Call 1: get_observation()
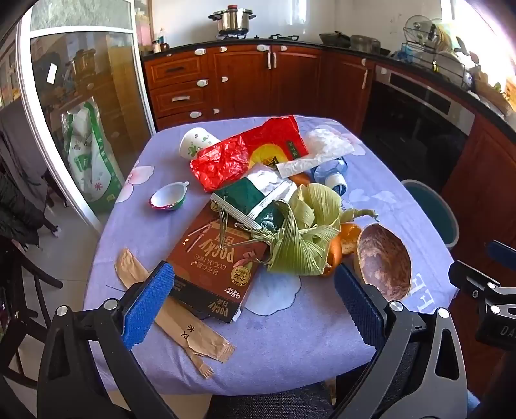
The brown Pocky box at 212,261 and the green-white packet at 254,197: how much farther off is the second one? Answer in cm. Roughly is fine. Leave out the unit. 4
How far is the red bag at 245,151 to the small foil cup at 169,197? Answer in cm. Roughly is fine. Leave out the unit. 15
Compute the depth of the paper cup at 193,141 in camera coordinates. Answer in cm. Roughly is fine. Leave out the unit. 34
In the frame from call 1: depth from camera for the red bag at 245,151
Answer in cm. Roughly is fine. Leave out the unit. 33
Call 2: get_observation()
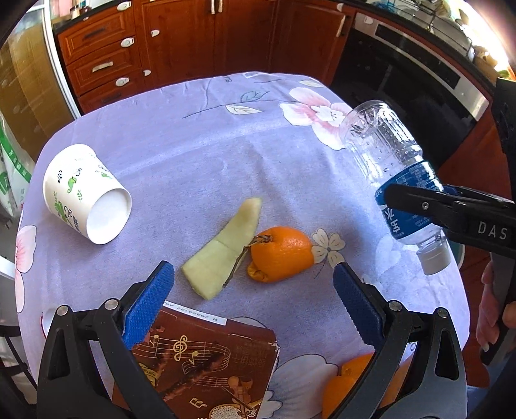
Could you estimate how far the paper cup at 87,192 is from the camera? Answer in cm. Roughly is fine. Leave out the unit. 11
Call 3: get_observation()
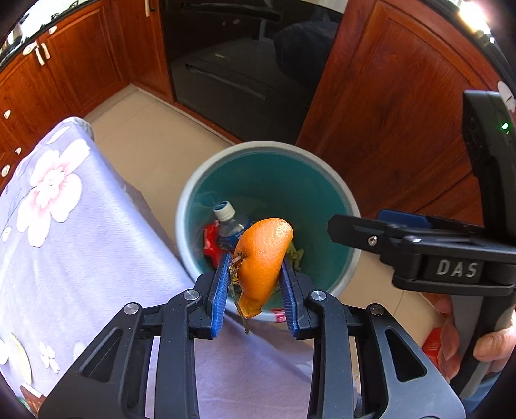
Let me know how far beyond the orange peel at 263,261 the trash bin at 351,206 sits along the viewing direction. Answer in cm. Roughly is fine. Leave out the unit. 15
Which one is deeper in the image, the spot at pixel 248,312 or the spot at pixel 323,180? spot at pixel 323,180
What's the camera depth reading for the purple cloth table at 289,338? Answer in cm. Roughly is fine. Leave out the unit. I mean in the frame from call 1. 17
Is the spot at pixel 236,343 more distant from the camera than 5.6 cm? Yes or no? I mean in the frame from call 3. Yes
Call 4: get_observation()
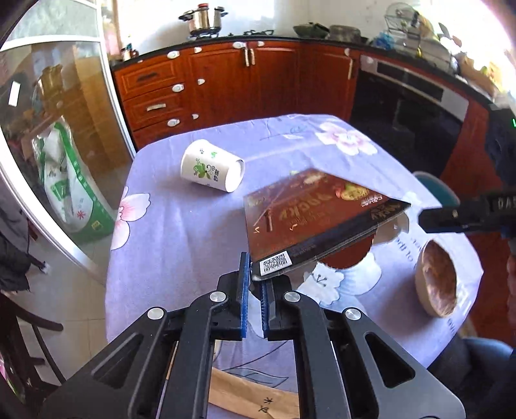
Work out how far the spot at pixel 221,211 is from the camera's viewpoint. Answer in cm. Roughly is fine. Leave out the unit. 28
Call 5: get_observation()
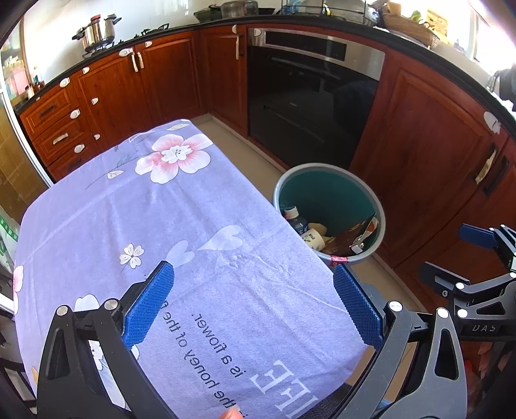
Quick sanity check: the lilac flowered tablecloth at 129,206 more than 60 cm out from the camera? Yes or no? No
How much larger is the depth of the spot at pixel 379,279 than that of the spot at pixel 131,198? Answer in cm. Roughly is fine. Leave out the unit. 35
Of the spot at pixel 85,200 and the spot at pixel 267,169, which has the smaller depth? spot at pixel 85,200
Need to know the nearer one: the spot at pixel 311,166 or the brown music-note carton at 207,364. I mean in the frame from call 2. brown music-note carton at 207,364
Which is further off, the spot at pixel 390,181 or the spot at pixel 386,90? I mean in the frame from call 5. spot at pixel 390,181
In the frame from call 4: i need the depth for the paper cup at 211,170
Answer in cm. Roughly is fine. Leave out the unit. 27
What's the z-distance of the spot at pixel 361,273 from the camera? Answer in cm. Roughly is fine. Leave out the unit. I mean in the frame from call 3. 63
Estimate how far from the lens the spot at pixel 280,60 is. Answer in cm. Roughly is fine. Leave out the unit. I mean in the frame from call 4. 104
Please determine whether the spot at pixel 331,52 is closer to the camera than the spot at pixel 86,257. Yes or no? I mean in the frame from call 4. No
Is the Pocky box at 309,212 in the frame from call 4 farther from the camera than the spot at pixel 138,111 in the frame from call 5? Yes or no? No
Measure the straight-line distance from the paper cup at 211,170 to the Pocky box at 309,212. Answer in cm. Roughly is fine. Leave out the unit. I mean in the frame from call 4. 18
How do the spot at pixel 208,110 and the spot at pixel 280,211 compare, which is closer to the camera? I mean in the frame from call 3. spot at pixel 280,211
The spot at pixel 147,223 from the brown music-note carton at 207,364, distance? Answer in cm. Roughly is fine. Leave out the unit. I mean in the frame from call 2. 13
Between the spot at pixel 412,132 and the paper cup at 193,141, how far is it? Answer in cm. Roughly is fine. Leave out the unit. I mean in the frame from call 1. 86
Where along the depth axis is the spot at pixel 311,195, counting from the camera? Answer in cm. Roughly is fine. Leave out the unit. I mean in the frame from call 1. 23
